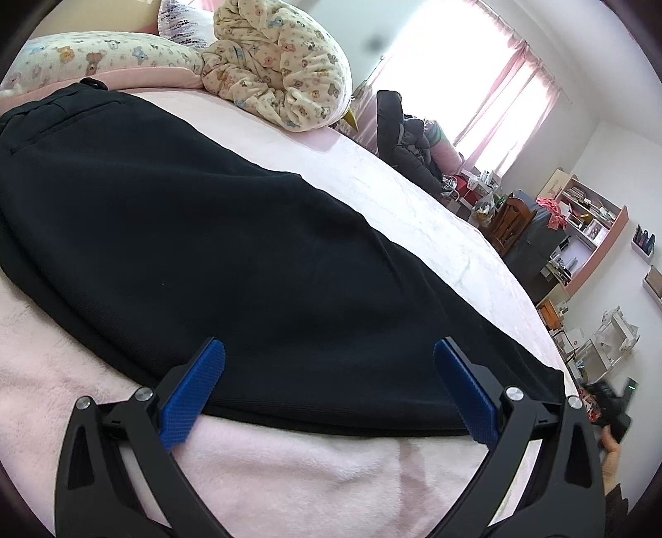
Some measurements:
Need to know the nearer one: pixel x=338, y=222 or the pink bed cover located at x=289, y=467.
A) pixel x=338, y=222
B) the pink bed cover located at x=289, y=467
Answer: B
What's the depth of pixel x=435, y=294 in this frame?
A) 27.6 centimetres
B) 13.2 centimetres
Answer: A
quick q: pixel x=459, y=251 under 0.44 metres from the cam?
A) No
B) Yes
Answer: A
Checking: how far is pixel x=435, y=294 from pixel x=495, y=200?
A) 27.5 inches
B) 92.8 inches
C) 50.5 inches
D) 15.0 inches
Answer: B
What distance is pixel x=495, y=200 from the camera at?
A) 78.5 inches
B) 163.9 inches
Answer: A
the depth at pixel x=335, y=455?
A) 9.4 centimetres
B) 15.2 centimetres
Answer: A
